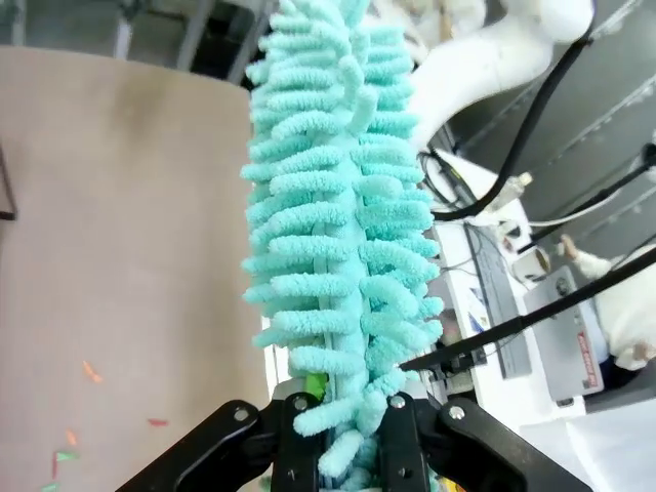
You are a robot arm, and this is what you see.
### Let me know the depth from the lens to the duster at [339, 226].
About 11.2 centimeters.

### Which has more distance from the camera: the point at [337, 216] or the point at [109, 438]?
The point at [109, 438].

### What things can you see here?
There's a fluffy turquoise duster in a black gripper, a beige surface with small colourful scraps on it, a white robot arm, black cables, a mug and a laptop.

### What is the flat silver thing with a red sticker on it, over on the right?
A laptop

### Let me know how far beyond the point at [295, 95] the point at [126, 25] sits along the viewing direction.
About 102.8 centimeters.

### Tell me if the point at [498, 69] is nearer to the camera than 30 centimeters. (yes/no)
No.

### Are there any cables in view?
Yes, there are thick black cables on the right.

